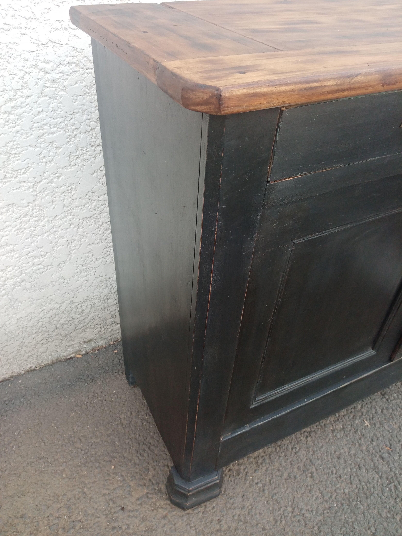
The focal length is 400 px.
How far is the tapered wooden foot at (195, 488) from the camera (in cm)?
101.5
